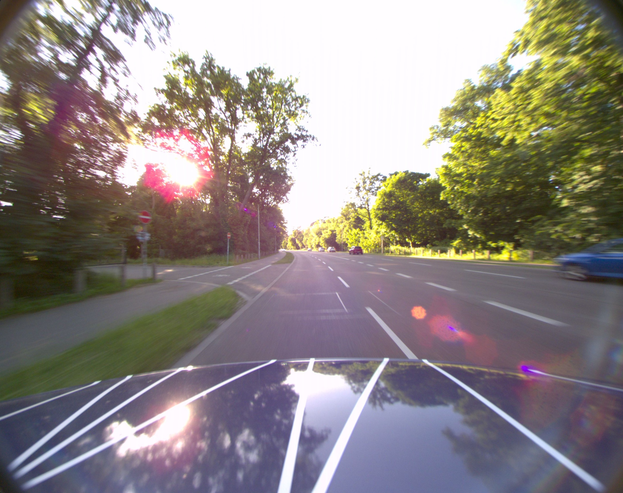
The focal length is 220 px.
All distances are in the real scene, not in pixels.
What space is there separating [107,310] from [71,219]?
3418 millimetres

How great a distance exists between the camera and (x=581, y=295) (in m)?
6.07

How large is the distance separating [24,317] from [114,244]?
99.0 inches

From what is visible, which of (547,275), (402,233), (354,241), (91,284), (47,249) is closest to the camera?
(47,249)

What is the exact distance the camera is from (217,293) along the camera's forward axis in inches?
301

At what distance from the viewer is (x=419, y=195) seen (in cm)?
3230

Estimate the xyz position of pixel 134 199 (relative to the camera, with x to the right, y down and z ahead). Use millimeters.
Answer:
(-9373, -2600, 11499)

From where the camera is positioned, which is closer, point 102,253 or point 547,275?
point 102,253

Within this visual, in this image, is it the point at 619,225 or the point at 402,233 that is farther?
the point at 402,233

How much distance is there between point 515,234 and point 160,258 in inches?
1476

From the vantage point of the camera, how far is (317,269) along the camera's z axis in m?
16.1

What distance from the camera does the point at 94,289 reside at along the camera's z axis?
8.27 meters

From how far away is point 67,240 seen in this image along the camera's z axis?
261 inches

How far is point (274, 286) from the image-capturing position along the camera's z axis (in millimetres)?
9738

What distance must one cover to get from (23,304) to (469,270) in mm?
17674

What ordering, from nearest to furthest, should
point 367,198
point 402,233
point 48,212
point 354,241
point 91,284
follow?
point 48,212
point 91,284
point 402,233
point 367,198
point 354,241

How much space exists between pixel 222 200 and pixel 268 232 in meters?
23.0

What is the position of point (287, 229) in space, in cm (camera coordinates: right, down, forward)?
(-907, -722, 7958)

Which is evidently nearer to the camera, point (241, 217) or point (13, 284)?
point (13, 284)

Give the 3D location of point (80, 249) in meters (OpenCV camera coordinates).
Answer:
(-6.84, 0.01, 6.44)

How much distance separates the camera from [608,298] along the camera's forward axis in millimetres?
5668

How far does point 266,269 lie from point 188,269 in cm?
729

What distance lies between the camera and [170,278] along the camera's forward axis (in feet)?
40.0
